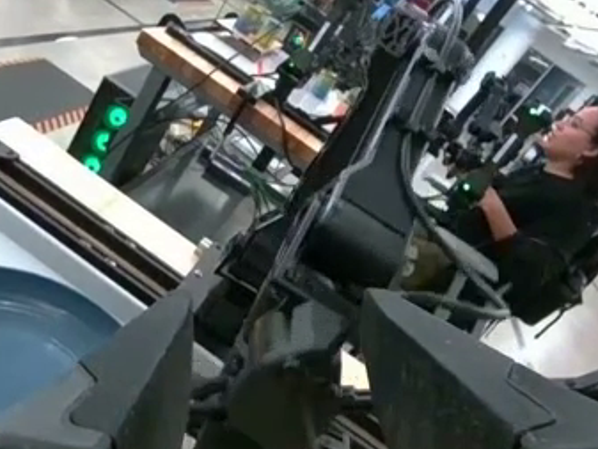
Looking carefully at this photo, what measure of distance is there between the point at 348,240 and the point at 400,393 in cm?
29.8

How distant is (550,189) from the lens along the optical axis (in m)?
1.884

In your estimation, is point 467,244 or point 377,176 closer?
point 377,176

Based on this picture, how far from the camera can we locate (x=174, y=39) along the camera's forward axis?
5.377 feet

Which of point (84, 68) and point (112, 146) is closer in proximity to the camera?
point (112, 146)

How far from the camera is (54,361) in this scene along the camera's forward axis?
503mm

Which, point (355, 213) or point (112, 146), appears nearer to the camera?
point (355, 213)

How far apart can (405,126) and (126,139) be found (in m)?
1.557

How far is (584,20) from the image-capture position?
4706 millimetres

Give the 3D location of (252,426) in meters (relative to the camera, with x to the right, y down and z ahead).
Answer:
(-0.029, 0.124, 0.352)

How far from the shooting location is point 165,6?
5.075m

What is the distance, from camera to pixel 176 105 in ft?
6.544

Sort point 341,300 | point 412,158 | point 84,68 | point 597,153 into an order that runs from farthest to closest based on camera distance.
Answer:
1. point 84,68
2. point 597,153
3. point 412,158
4. point 341,300

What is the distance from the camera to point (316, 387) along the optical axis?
34.2 centimetres

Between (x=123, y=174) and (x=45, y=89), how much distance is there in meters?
1.013

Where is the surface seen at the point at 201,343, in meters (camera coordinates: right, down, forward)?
(-0.110, 0.132, 0.633)

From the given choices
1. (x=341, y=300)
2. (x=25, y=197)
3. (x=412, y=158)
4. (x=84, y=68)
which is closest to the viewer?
(x=341, y=300)

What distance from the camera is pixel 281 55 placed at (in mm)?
2068

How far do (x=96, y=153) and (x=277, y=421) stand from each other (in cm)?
188.9

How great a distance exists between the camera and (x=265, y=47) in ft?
6.720

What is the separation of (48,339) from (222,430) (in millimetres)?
229

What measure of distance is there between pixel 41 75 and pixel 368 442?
9.132ft

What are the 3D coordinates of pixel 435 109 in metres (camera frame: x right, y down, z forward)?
(0.104, -0.090, 0.459)
